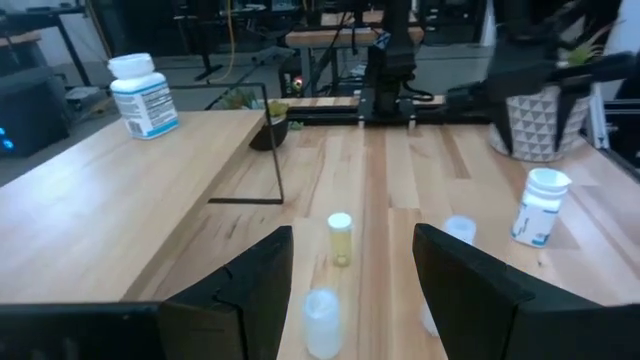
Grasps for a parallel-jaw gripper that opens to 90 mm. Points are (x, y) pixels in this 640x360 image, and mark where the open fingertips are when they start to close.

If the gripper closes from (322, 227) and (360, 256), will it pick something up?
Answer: Yes

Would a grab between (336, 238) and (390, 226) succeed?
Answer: No

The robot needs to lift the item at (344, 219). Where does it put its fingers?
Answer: [[321, 242], [360, 240]]

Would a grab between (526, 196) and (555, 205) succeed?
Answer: No

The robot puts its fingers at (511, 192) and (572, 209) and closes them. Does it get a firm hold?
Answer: Yes

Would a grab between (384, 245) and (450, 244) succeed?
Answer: No

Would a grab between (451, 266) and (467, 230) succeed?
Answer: Yes

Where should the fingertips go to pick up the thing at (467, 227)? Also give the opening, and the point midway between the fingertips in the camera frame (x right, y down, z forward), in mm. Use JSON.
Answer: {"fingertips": [[436, 244], [475, 247]], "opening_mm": 41, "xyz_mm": [145, 68, 352]}

